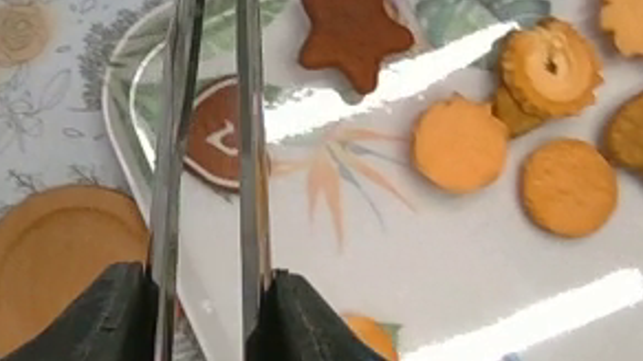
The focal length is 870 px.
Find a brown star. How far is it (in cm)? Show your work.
Pixel: (353, 34)
Edge pixels: (307, 36), (412, 36)
Size in the image = 412 - 307 = 105 px
Physical size: about 4.6 cm
Depth = focal length * physical size / size in the image = 870 * 4.6 / 105 = 38.1 cm
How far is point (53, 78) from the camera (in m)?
0.38
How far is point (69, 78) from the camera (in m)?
0.38
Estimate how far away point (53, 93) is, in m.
0.38
